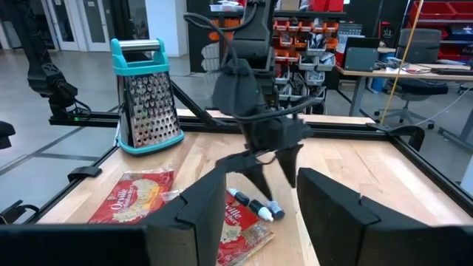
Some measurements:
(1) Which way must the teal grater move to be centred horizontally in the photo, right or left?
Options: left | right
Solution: right
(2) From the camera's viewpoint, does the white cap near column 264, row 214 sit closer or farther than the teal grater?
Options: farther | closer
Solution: closer
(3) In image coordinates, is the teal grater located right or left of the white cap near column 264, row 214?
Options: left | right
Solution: left
